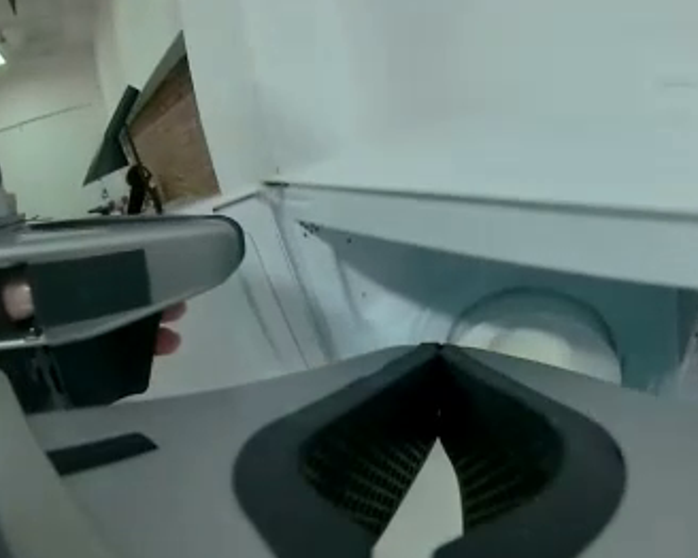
Prompt: For this image, determine the depth of pixel (377, 64). Use cm. Round it. Just the number.
Response: 50

Prompt: Range to pixel (254, 288), in cm? Round it. Just the number.
Response: 27

Prompt: Between pixel (311, 1) and pixel (294, 184), which is nearer the lens?
Response: pixel (294, 184)

Prompt: How far apart, point to point, are pixel (228, 179) and pixel (254, 288), in cm? Round it. Just the number.
Response: 60

Prompt: Of the two, pixel (228, 179) and pixel (313, 5), which is closest to the camera?
Response: pixel (313, 5)

Prompt: How far does the camera sit from pixel (313, 135), in cm? Round it. Just the number.
Response: 59

